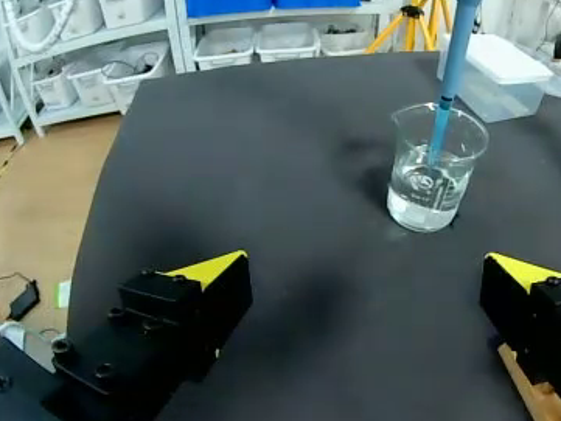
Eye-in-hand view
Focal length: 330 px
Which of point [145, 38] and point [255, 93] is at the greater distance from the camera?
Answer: point [145, 38]
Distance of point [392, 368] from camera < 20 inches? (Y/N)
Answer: Y
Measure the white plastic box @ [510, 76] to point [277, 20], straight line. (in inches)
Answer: 68.0 inches
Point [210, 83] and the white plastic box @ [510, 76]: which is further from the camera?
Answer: point [210, 83]
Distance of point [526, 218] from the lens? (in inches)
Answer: 9.0 inches
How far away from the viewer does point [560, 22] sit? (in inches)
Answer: 66.0 inches
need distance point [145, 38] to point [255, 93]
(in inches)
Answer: 67.4 inches
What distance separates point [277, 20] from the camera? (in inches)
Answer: 66.3 inches
